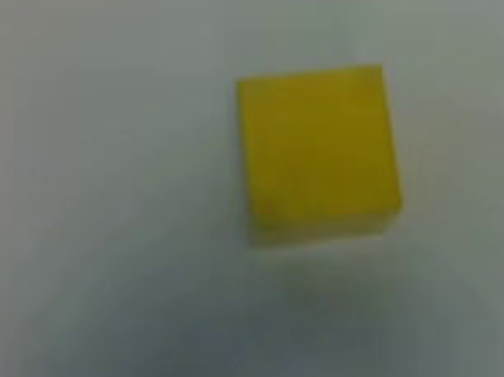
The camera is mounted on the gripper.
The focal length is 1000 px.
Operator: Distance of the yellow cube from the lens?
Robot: around 0.276 metres
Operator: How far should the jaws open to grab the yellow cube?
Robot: around 0.041 metres
